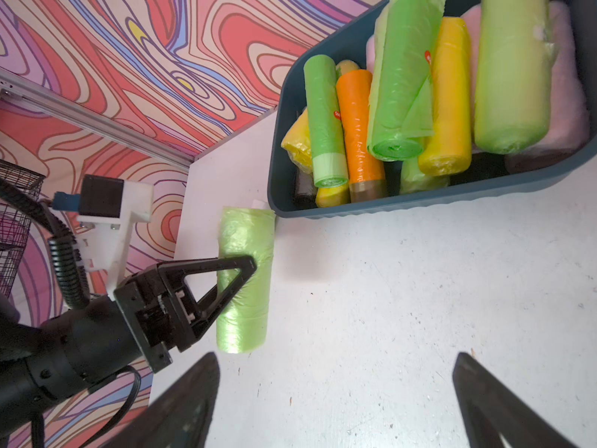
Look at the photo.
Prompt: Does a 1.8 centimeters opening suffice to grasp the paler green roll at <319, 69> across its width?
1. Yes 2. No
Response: 2. No

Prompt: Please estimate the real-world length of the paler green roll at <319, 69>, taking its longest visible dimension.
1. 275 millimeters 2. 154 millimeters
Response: 2. 154 millimeters

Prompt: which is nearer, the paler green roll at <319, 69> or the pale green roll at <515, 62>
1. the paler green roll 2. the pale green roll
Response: 2. the pale green roll

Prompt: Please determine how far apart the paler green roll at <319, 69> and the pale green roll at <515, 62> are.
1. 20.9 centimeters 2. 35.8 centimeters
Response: 1. 20.9 centimeters

